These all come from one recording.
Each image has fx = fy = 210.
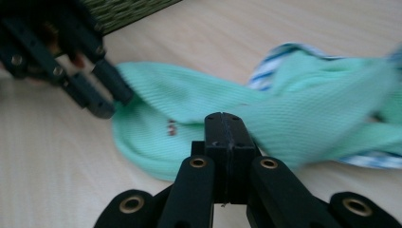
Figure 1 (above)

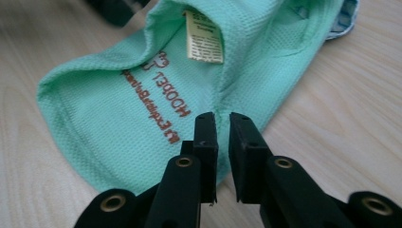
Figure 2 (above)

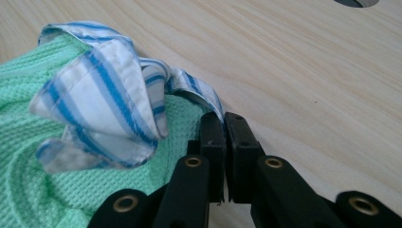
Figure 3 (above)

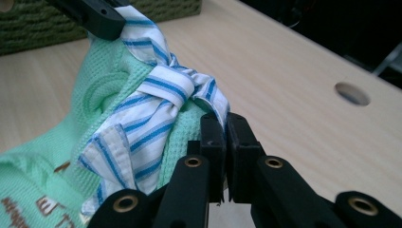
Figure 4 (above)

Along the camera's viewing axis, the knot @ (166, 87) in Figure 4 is 9 centimeters out.
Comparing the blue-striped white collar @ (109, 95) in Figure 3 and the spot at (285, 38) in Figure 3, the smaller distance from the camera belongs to the blue-striped white collar @ (109, 95) in Figure 3.
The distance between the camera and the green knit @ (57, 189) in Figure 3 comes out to 9 centimeters.
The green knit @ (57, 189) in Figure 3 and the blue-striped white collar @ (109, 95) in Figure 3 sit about 5 centimeters from each other.
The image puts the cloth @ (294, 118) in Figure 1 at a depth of 11 centimeters.
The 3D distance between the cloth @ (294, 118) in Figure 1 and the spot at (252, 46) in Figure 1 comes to 16 centimeters.
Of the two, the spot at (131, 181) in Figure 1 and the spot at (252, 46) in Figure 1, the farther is the spot at (252, 46) in Figure 1.
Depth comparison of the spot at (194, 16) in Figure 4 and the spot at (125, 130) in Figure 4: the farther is the spot at (194, 16) in Figure 4.
